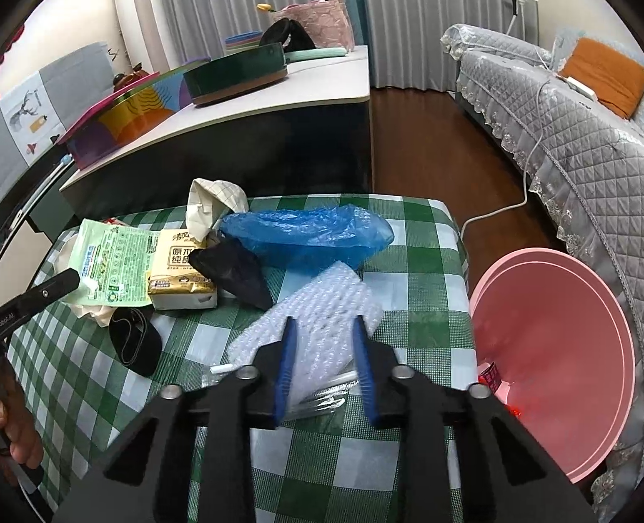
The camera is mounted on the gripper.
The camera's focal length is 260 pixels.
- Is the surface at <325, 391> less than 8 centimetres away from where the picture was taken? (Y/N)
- N
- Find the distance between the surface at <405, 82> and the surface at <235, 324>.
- 2096 millimetres
